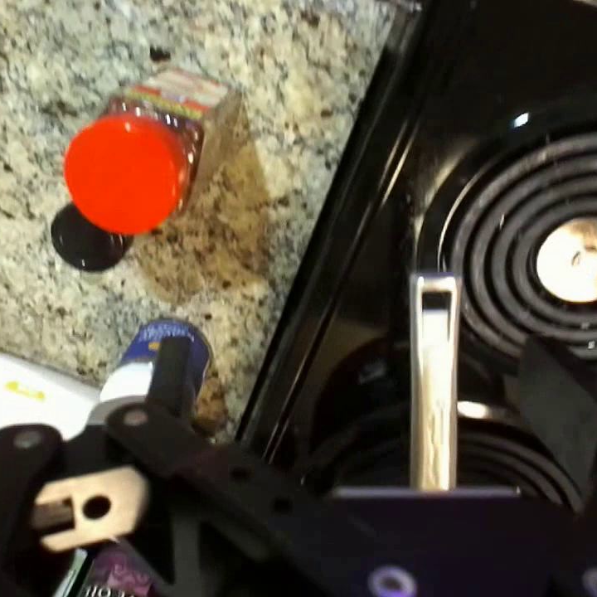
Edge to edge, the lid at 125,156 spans 57 millimetres.
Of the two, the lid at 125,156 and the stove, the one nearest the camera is the lid.
